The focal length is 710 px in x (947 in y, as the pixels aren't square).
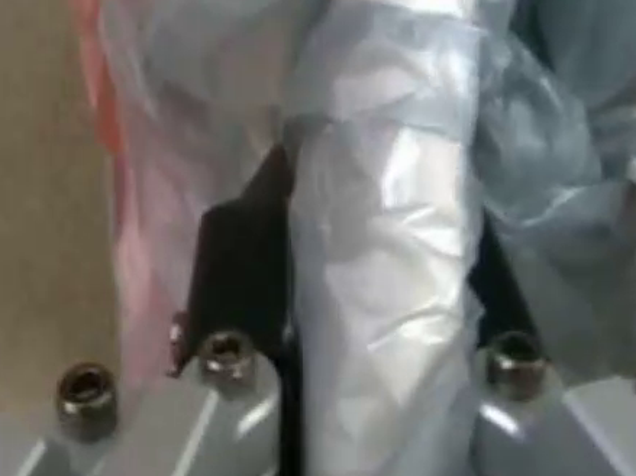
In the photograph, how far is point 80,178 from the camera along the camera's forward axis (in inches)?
11.83

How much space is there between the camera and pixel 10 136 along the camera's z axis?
290 mm

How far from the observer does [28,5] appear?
0.299 m

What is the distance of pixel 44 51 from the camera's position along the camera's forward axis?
300mm

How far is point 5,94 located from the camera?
291 mm

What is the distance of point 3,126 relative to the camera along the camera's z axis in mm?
289

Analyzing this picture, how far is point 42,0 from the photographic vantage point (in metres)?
0.302

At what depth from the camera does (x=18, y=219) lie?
0.945 ft

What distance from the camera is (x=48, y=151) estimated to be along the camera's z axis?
11.65 inches
